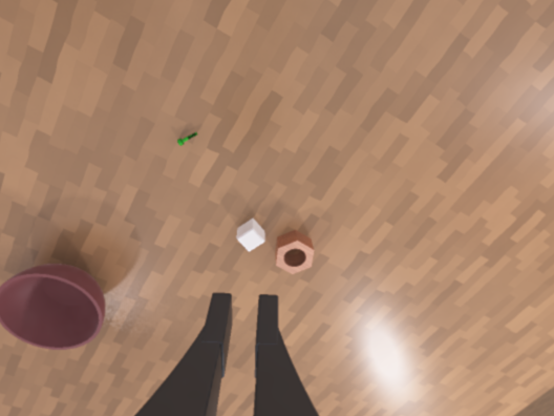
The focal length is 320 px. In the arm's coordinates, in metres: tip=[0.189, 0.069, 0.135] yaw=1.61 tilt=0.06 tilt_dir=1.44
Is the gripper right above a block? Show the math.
Block: pixel (251, 234)
Going straight down, the gripper lands at: (250, 184)
Gap right in the picture ≈ 0.001 m
Gap up in the picture ≈ -0.039 m
Picture right, in the arm's axes = (cos(yaw), sin(yaw)) = (cos(1.61), sin(1.61)) = (-0.039, 0.999)
Picture up, in the arm's axes = (-sin(yaw), cos(yaw)) = (-0.999, -0.039)
Move = gap right · picture right + gap up · picture up = 0.001 · (-0.039, 0.999) + (-0.039) · (-0.999, -0.039) = (0.039, 0.003) m
New position = tip + move = (0.189, 0.069) + (0.039, 0.003) = (0.228, 0.072) m
Distance to move = √(0.039² + 0.003²) = 0.039 m
Lined up (within 0.02 m)? 0.039 ≥ 0.02, so no
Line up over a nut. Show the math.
Nut: pixel (294, 260)
Going straight down, the gripper lands at: (250, 184)
Gap right in the picture ≈ 0.042 m
Gap up in the picture ≈ -0.074 m
Picture right, in the arm's axes = (cos(yaw), sin(yaw)) = (cos(1.61), sin(1.61)) = (-0.039, 0.999)
Picture up, in the arm's axes = (-sin(yaw), cos(yaw)) = (-0.999, -0.039)
Move = gap right · picture right + gap up · picture up = 0.042 · (-0.039, 0.999) + (-0.074) · (-0.999, -0.039) = (0.072, 0.045) m
New position = tip + move = (0.189, 0.069) + (0.072, 0.045) = (0.261, 0.114) m
Distance to move = √(0.072² + 0.045²) = 0.085 m
Lined up before the move (within 0.02 m)? 0.085 ≥ 0.02, so no
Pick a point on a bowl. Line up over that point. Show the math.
Bowl: pixel (51, 307)
Going straight down, the gripper lands at: (250, 184)
Gap right in the picture ≈ -0.189 m
Gap up in the picture ≈ -0.131 m
Picture right, in the arm's axes = (cos(yaw), sin(yaw)) = (cos(1.61), sin(1.61)) = (-0.039, 0.999)
Picture up, in the arm's axes = (-sin(yaw), cos(yaw)) = (-0.999, -0.039)
Move = gap right · picture right + gap up · picture up = -0.189 · (-0.039, 0.999) + (-0.131) · (-0.999, -0.039) = (0.138, -0.184) m
New position = tip + move = (0.189, 0.069) + (0.138, -0.184) = (0.327, -0.115) m
Distance to move = √(0.138² + (-0.184)²) = 0.230 m
Lined up before the move (within 0.02 m)? 0.230 ≥ 0.02, so no
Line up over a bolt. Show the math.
Bolt: pixel (182, 141)
Going straight down, the gripper lands at: (250, 184)
Gap right in the picture ≈ -0.054 m
Gap up in the picture ≈ 0.039 m
Picture right, in the arm's axes = (cos(yaw), sin(yaw)) = (cos(1.61), sin(1.61)) = (-0.039, 0.999)
Picture up, in the arm's axes = (-sin(yaw), cos(yaw)) = (-0.999, -0.039)
Move = gap right · picture right + gap up · picture up = -0.054 · (-0.039, 0.999) + 0.039 · (-0.999, -0.039) = (-0.037, -0.055) m
New position = tip + move = (0.189, 0.069) + (-0.037, -0.055) = (0.152, 0.014) m
Distance to move = √((-0.037)² + (-0.055)²) = 0.066 m
Lined up before the move (within 0.02 m)? 0.066 ≥ 0.02, so no
